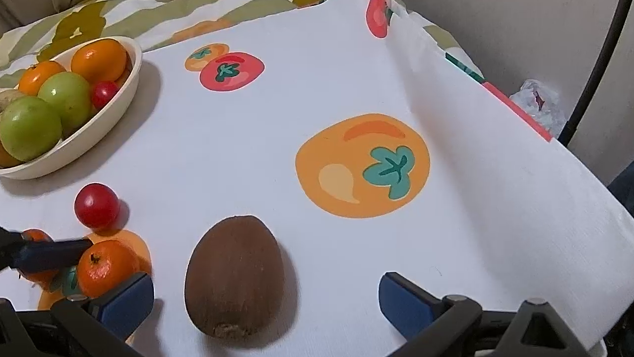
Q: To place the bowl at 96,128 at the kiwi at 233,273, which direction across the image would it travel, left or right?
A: right
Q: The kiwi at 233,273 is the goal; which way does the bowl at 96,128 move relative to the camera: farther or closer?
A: closer
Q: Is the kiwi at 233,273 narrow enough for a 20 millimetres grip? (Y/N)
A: N
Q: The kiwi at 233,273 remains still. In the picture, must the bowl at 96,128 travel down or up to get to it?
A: down
